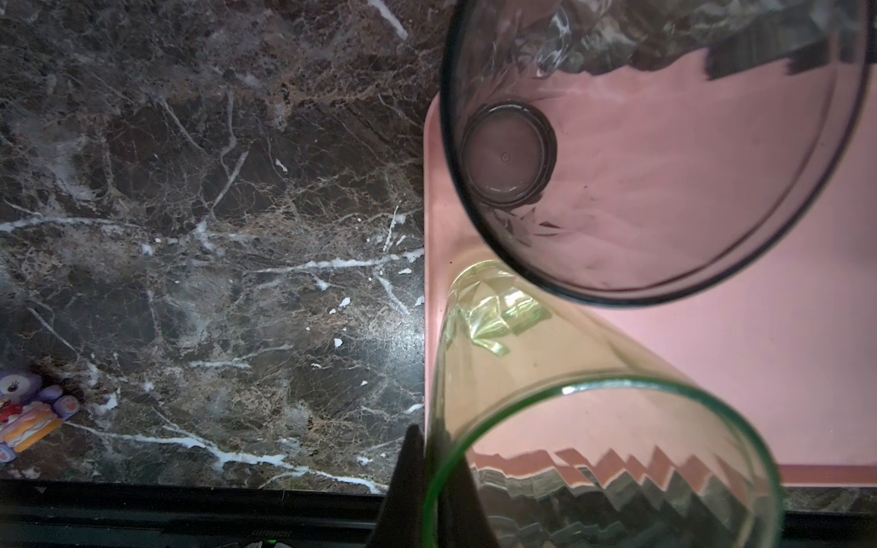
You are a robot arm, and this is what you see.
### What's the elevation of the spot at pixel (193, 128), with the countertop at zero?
0 millimetres

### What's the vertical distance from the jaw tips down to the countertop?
131 millimetres

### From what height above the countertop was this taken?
210 millimetres

